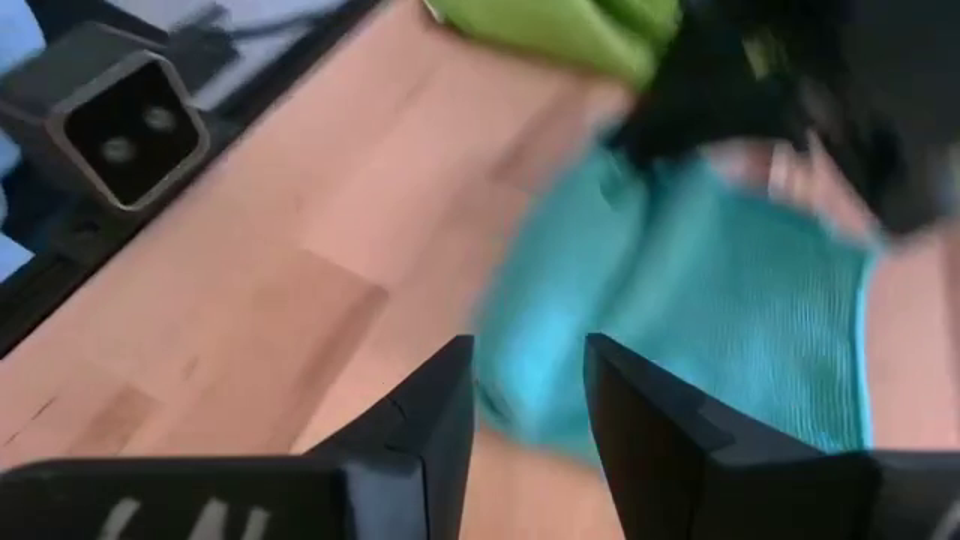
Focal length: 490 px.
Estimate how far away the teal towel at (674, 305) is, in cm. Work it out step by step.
True size ≈ 15.2 cm
Opposite edges: (486, 301), (861, 310)
Apparent size = √((861 − 486)² + (310 − 301)²) = 375 px
Distance from the camera = focal length × true size ÷ apparent size = 490 × 15.2 ÷ 375 = 19.9 cm
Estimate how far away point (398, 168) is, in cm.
21.0
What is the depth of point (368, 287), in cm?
17.9
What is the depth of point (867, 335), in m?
0.20
